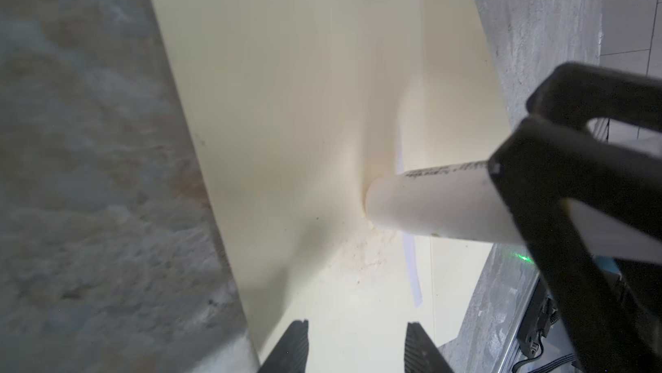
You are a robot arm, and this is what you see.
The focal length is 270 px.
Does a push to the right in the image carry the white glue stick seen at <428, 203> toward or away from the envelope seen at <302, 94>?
away from

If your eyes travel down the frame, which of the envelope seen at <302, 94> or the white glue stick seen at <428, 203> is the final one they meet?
the white glue stick

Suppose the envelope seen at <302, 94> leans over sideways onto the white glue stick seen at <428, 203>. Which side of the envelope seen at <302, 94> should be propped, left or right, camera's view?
right

